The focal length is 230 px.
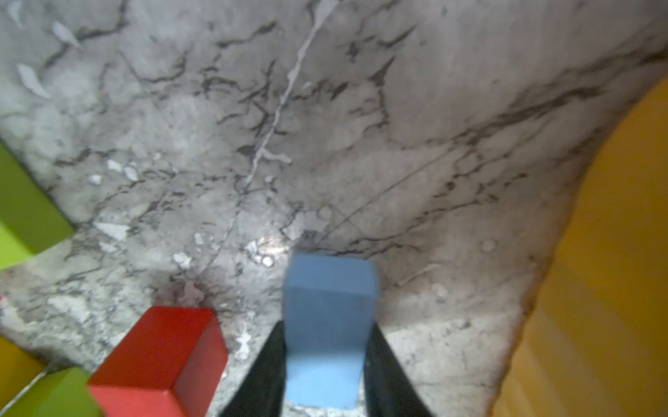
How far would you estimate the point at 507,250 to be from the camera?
7.5cm

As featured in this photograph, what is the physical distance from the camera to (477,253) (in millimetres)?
77

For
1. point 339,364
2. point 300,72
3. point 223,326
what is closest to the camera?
point 300,72

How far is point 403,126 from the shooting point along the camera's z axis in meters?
0.063

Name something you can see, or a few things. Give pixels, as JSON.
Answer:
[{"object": "blue block", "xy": [327, 318]}, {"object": "yellow tray", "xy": [606, 289]}]

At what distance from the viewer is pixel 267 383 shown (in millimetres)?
66

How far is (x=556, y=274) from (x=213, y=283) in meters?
0.120

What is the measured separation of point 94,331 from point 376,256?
0.141 meters

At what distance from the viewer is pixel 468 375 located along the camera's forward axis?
100mm

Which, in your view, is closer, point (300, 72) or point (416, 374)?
point (300, 72)

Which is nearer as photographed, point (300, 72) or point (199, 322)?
point (300, 72)

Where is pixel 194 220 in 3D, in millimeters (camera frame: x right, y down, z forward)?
(-46, 6, 82)

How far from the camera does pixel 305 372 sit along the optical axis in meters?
0.085

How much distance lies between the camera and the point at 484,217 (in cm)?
7.1

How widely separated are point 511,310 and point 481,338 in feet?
0.053

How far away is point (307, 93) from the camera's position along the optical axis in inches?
2.46

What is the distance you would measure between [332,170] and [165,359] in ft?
0.281

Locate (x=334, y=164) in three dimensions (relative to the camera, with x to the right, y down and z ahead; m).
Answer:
(0.002, -0.011, 0.069)
